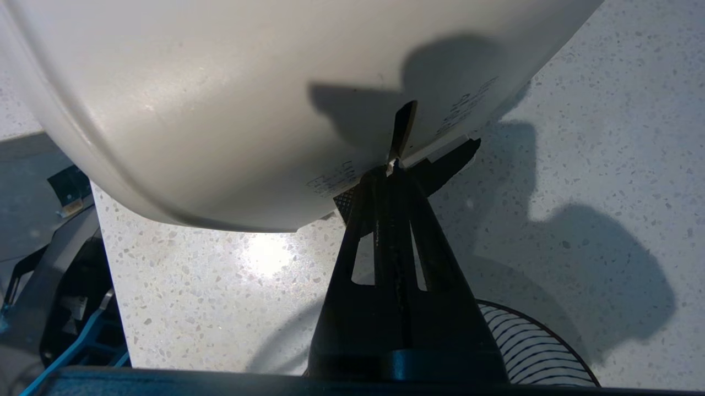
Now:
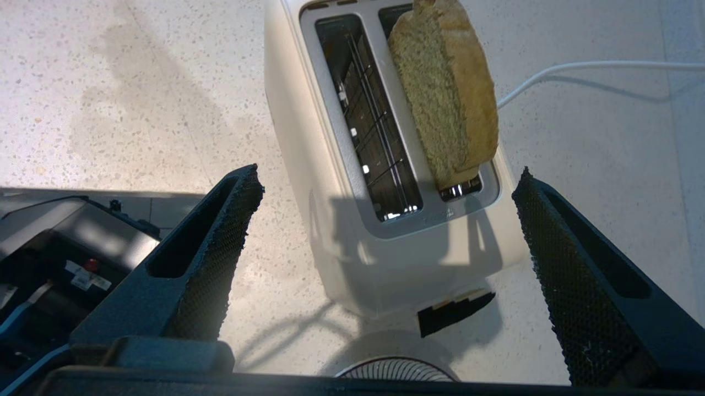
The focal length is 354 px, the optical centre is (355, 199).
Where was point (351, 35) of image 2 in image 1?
out of view
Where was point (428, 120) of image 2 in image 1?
out of view
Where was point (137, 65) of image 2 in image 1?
out of view
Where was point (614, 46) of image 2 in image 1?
out of view
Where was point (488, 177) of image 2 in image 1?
out of view
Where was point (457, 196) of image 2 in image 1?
out of view
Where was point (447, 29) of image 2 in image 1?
out of view
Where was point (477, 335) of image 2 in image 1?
[564, 236]
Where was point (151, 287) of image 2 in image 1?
on the gripper
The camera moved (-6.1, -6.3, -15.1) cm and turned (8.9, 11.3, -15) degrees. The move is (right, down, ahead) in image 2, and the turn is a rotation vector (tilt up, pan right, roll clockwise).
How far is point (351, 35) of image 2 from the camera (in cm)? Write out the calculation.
Same point in image 1: out of view, so can't triangulate
Depth by eye ≈ 22.3 cm
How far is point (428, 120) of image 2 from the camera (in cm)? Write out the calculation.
Same point in image 1: out of view, so can't triangulate
Depth by eye ≈ 20.1 cm
